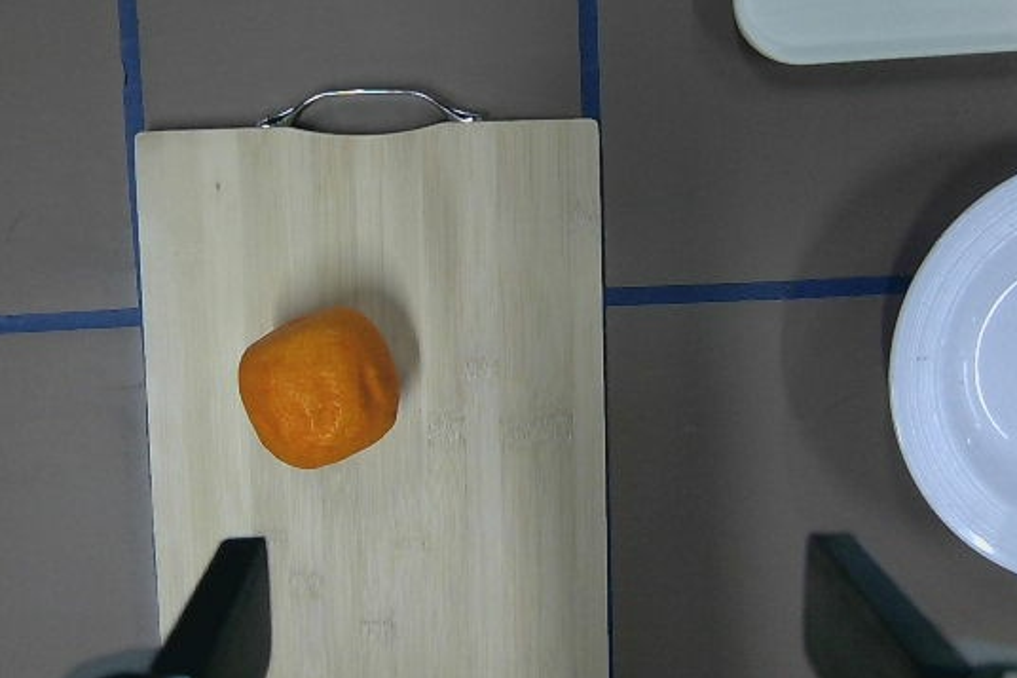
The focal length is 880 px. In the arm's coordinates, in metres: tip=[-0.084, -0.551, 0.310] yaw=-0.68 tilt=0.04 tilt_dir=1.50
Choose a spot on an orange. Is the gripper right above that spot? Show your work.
Orange: at (317, 378)
Going straight down, the gripper lands at: (499, 315)
Error right in the picture ≈ -0.084 m
Error up in the picture ≈ -0.019 m
Picture right, in the arm's axes = (cos(yaw), sin(yaw)) = (cos(-0.68), sin(-0.68)) = (0.778, -0.629)
Picture up, in the arm's axes = (-sin(yaw), cos(yaw)) = (0.629, 0.778)
Move = error right * picture right + error up * picture up = -0.084 * (0.778, -0.629) + (-0.019) * (0.629, 0.778) = (-0.077, 0.038) m
New position = tip + move = (-0.084, -0.551) + (-0.077, 0.038) = (-0.161, -0.513) m
Distance to move = sqrt((-0.077)^2 + 0.038^2) = 0.086 m
Lined up (within 0.02 m)? 0.086 >= 0.02, so no
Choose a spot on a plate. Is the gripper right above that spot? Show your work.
Plate: at (976, 356)
Going straight down, the gripper lands at: (499, 315)
Error right in the picture ≈ 0.244 m
Error up in the picture ≈ -0.022 m
Picture right, in the arm's axes = (cos(yaw), sin(yaw)) = (cos(-0.68), sin(-0.68)) = (0.778, -0.629)
Picture up, in the arm's axes = (-sin(yaw), cos(yaw)) = (0.629, 0.778)
Move = error right * picture right + error up * picture up = 0.244 * (0.778, -0.629) + (-0.022) * (0.629, 0.778) = (0.176, -0.171) m
New position = tip + move = (-0.084, -0.551) + (0.176, -0.171) = (0.092, -0.722) m
Distance to move = sqrt(0.176^2 + (-0.171)^2) = 0.245 m
Lined up (within 0.02 m)? 0.245 >= 0.02, so no
